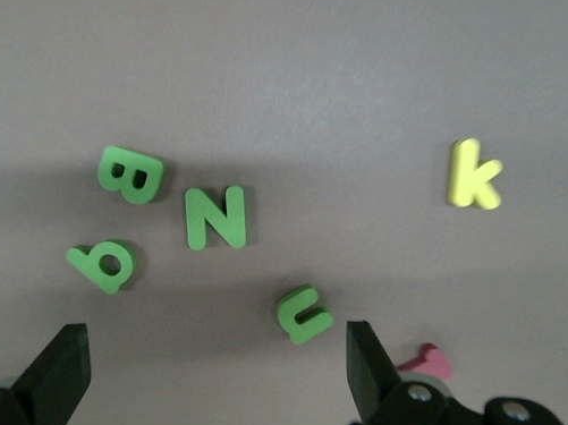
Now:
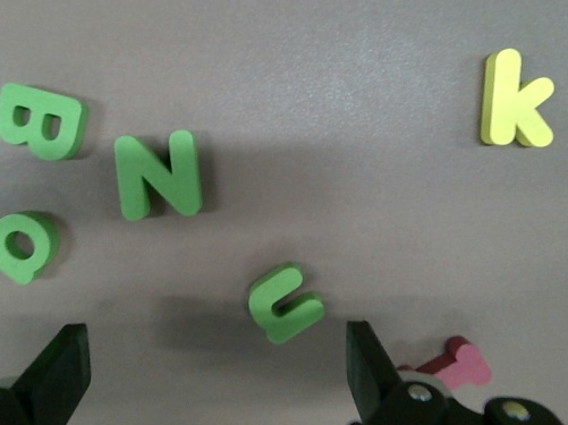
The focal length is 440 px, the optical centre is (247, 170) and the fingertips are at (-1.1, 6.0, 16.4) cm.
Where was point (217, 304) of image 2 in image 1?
[253, 313]
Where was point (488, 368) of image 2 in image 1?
[450, 367]
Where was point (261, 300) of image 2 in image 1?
[287, 312]
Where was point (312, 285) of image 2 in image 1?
[324, 301]
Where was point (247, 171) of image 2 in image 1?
[280, 217]
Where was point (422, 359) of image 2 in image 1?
[402, 360]
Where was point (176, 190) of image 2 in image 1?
[229, 229]
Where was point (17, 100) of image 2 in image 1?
[115, 158]
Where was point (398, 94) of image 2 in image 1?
[391, 166]
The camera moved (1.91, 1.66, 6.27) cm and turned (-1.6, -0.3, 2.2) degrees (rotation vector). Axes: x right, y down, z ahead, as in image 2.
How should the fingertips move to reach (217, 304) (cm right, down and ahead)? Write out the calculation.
In image 1: (253, 313)
Lens distortion: small
Without the rotation = (253, 313) rotated by (1.6, 0.3, -2.2) degrees = (260, 299)
Parallax in x = 260 − 217 = 43 px
Pixels from centre = 260 − 247 = 13 px
Depth = (focal length × move right − pixels from centre × move ahead) ÷ parallax = (440 × 1.91 − 13 × 6.27) ÷ 43 = (840.4 − 81.51) ÷ 43 = 758.89 ÷ 43 = 17.6 cm
Right of the camera = (x − centre x) × depth ÷ focal length = (217 − 247) × 17.6 ÷ 440 = -1.2 cm
Down from the camera = (y − centre y) × depth ÷ focal length = (304 − 170) × 17.6 ÷ 440 = 5.4 cm
From the fingertips = (right, down, depth) − fingertips = (-1.2, 5.4, 17.6) − (-1.1, 6.0, 16.4) = (-0.1, -0.6, 1.2) cm
Between the fingers? maybe
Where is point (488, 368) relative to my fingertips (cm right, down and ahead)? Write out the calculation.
In image 1: (450, 367)
Lens distortion: small
Without the rotation = (450, 367) rotated by (1.6, 0.3, -2.2) degrees = (458, 345)
Parallax in x = 458 − 488 = -30 px
Pixels from centre = 458 − 247 = 211 px
Depth = (focal length × move right − pixels from centre × move ahead) ÷ parallax = (440 × 1.91 − 211 × 6.27) ÷ (-30) = (840.4 − 1322.97) ÷ (-30) = -482.57 ÷ (-30) = 16.1 cm
Right of the camera ≈ 9.0 cm
Down from the camera ≈ 7.3 cm
From the fingertips = (right, down, depth) − fingertips = (9.0, 7.3, 16.1) − (-1.1, 6.0, 16.4) = (10.1, 1.3, -0.3) cm
Between the fingers? no
